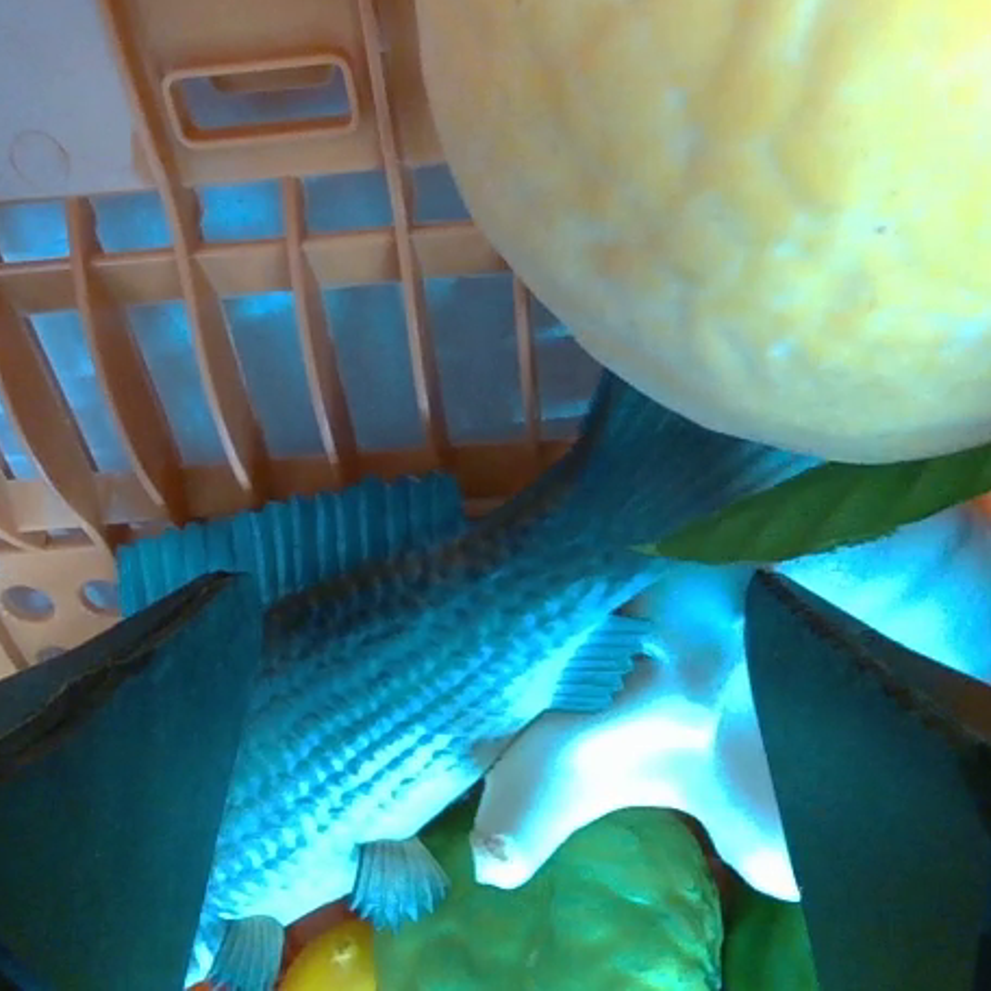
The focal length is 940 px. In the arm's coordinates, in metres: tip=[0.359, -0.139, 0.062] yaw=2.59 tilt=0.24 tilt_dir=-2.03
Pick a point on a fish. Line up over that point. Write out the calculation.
Fish: at (446, 631)
Going straight down, the gripper lands at: (495, 602)
Gap right in the image ≈ -0.007 m
Gap up in the image ≈ 0.002 m
Image right, in the arm's axes = (cos(yaw), sin(yaw)) = (cos(2.59), sin(2.59)) = (-0.852, 0.524)
Image up, in the arm's axes = (-sin(yaw), cos(yaw)) = (-0.524, -0.852)
Move = gap right × image right + gap up × image up = -0.007 × (-0.852, 0.524) + 0.002 × (-0.524, -0.852) = (0.005, -0.005) m
Goal = tip + move = (0.359, -0.139) + (0.005, -0.005) = (0.364, -0.144) m
Length of the move = √(0.005² + (-0.005)²) = 0.007 m
Already lined up (within 0.02 m)? 0.007 < 0.02, so yes
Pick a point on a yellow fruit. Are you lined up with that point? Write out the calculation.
Yellow fruit: at (883, 185)
Going straight down, the gripper lands at: (495, 602)
Gap right in the image ≈ 0.029 m
Gap up in the image ≈ 0.083 m
Image right, in the arm's axes = (cos(yaw), sin(yaw)) = (cos(2.59), sin(2.59)) = (-0.852, 0.524)
Image up, in the arm's axes = (-sin(yaw), cos(yaw)) = (-0.524, -0.852)
Move = gap right × image right + gap up × image up = 0.029 × (-0.852, 0.524) + 0.083 × (-0.524, -0.852) = (-0.068, -0.056) m
Goal = tip + move = (0.359, -0.139) + (-0.068, -0.056) = (0.291, -0.195) m
Length of the move = √((-0.068)² + (-0.056)²) = 0.088 m
Lined up (within 0.02 m)? 0.088 ≥ 0.02, so no
